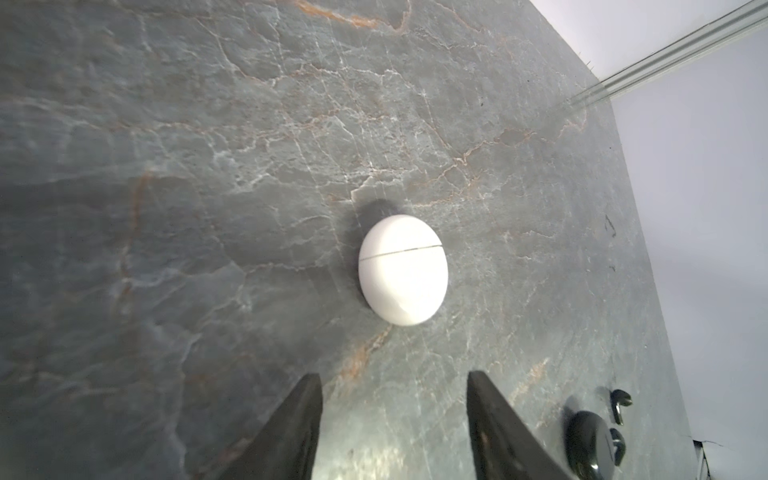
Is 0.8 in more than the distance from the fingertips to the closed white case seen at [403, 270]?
No
